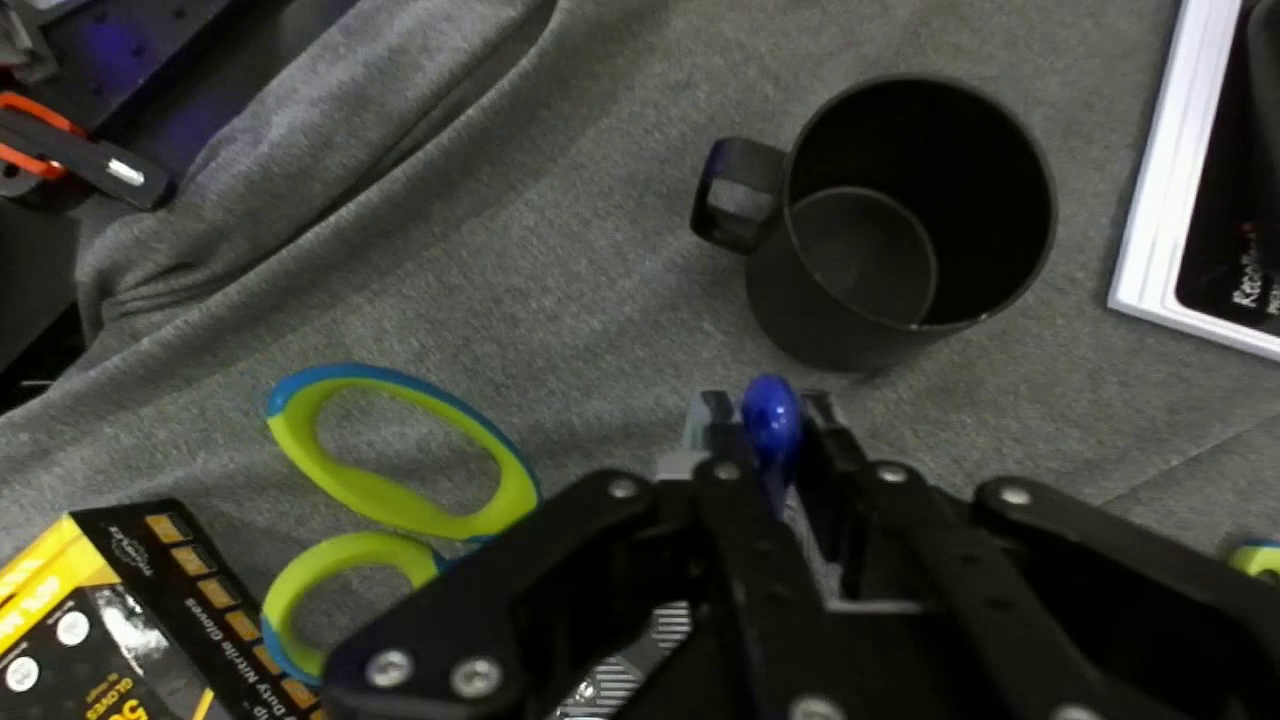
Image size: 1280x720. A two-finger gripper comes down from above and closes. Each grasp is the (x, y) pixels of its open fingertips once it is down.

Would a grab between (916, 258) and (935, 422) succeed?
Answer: Yes

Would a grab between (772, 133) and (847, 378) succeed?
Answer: Yes

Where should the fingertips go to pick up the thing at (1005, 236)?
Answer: [[800, 125], [878, 371]]

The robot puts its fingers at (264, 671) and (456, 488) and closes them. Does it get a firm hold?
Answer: Yes

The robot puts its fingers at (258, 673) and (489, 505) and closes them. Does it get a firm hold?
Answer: Yes

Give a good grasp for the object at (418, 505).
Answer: [[259, 405], [388, 652]]

